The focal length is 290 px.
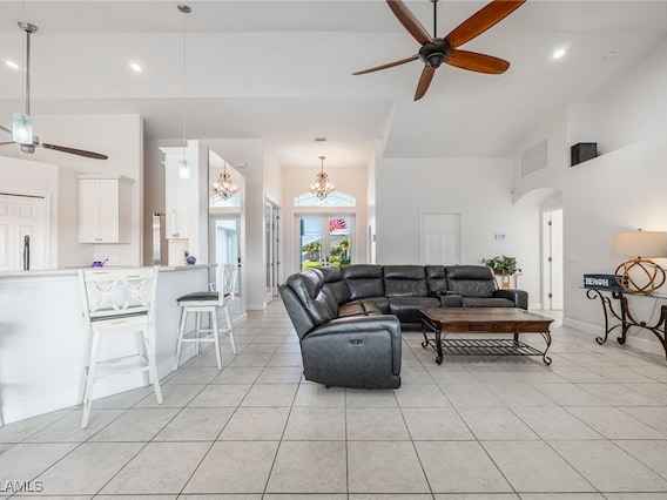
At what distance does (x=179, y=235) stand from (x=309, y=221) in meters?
4.76

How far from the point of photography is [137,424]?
2.07 metres

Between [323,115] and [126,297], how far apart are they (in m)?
4.18

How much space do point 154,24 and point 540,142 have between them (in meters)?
6.33

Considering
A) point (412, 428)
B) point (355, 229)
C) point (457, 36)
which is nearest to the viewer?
point (412, 428)

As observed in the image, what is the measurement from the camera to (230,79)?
446 centimetres

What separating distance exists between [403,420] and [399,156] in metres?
5.42

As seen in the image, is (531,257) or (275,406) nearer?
(275,406)

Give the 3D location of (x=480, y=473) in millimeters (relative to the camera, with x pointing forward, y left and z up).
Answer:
(1567, -793, -1202)

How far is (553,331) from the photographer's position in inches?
176

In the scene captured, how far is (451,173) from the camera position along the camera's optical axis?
639 cm

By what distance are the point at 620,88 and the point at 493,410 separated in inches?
197

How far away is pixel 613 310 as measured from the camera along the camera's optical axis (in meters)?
4.00

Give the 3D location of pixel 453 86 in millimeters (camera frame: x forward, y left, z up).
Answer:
(4597, -1898, 2580)

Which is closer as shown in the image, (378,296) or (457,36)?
(457,36)

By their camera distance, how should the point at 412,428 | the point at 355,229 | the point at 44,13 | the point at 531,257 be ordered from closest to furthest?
the point at 412,428, the point at 44,13, the point at 531,257, the point at 355,229

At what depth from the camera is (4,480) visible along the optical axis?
5.17 feet

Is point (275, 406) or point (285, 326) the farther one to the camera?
point (285, 326)

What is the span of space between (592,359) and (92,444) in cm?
463

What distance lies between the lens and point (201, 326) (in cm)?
392

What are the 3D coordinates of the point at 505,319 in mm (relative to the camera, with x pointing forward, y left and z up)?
(3096, -1830, -742)

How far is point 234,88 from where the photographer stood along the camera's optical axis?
179 inches

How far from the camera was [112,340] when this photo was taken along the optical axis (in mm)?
2556
